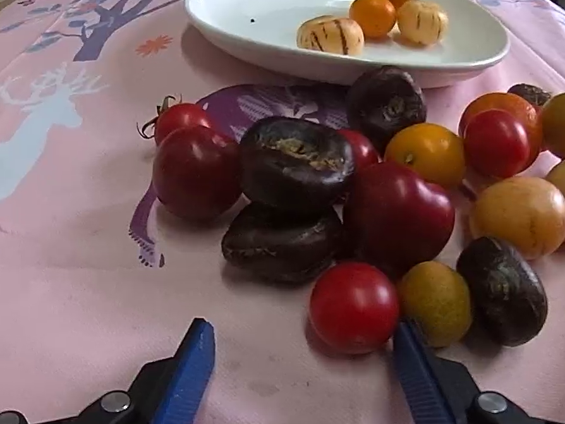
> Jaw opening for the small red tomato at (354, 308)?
30 mm.
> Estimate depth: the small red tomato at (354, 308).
115 mm.
